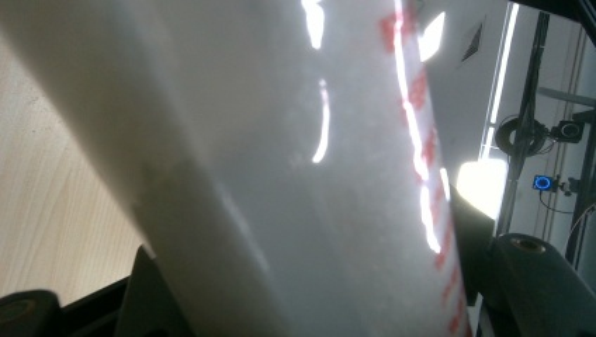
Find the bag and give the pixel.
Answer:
[281, 174]

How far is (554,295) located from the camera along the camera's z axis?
0.06 meters

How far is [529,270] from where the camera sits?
2.54 inches
